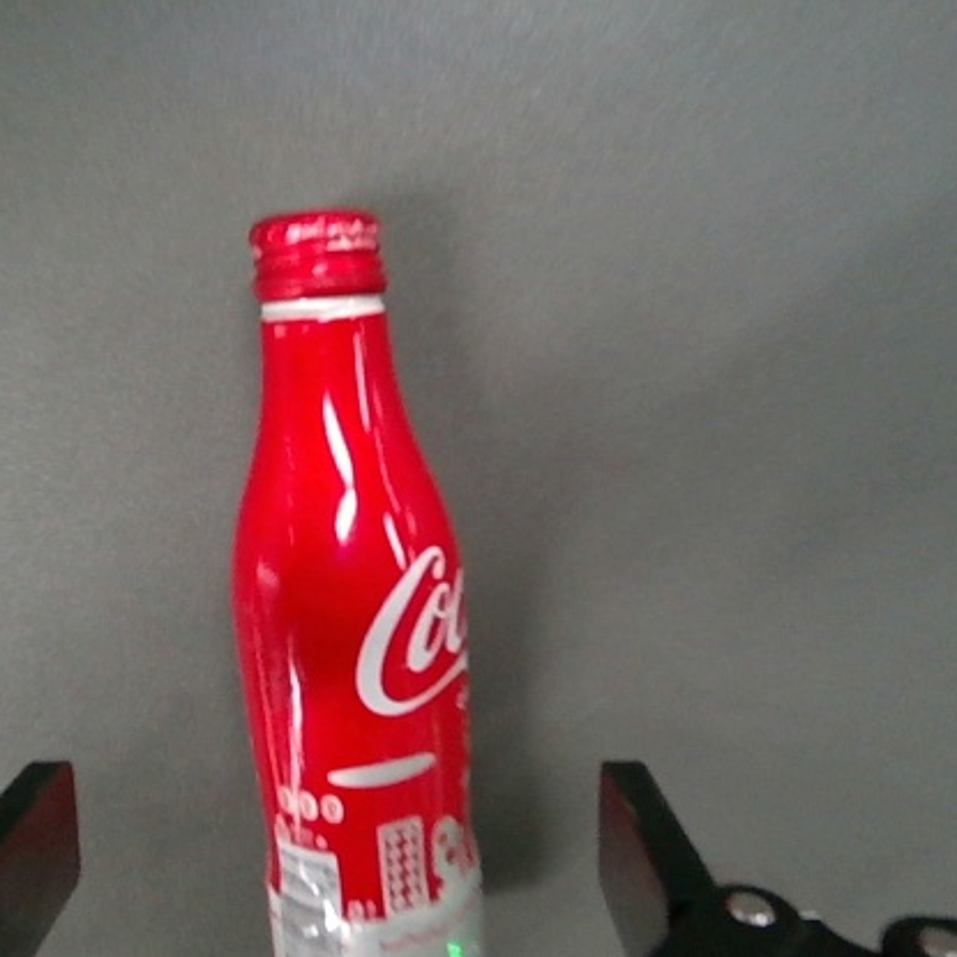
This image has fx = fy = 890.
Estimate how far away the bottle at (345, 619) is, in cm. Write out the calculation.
Physical size ≈ 4.9 cm
Edges: (237, 626), (465, 613)
Apparent size = sqrt((465 - 237)^2 + (626 - 613)^2) = 228 px
Depth = focal length * physical size / apparent size = 890 * 4.9 / 228 = 19.1 cm
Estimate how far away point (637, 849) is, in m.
0.114
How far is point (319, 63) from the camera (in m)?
0.206
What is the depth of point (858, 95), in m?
0.207
